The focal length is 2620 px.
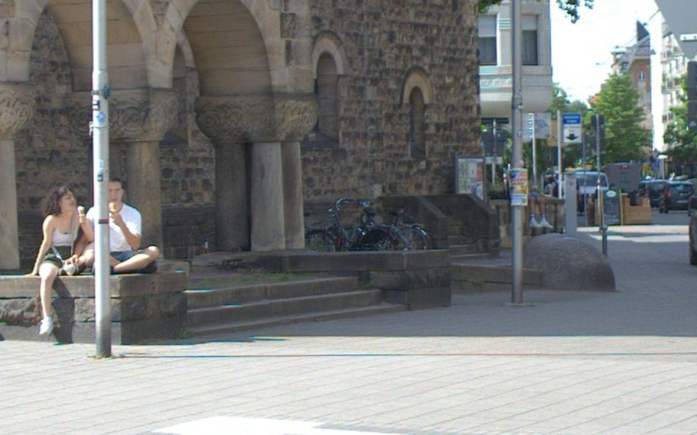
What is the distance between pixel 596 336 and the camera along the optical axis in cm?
2493

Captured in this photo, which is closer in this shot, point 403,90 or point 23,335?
point 23,335

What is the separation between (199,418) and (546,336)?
7.05 m

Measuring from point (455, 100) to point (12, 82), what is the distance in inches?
1103

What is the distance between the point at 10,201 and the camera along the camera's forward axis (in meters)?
25.6

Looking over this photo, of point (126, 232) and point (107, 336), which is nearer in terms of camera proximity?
point (126, 232)

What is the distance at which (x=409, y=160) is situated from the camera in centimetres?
4889

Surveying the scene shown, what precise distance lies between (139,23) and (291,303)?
346cm

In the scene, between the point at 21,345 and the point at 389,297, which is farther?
the point at 389,297

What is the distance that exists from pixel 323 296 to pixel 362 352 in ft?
17.2

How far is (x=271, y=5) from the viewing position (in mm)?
30065

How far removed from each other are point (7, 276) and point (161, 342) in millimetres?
2242

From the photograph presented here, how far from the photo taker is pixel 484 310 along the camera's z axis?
2866cm

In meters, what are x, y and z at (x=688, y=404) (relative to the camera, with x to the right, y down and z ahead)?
(2.45, 1.34, 18.99)

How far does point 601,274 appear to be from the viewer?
35.2 metres

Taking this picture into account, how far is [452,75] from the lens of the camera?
174 feet

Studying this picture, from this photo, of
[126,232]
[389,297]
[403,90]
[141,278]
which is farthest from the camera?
[403,90]

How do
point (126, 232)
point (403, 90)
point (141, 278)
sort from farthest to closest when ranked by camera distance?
point (403, 90), point (141, 278), point (126, 232)

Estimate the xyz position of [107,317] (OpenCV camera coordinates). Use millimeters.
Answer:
(-2262, 937, 24573)

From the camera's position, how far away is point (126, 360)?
22.1m

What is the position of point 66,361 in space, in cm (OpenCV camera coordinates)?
(-239, 121, 2213)

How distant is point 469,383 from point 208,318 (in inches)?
214

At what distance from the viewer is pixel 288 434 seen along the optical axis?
17.4 meters
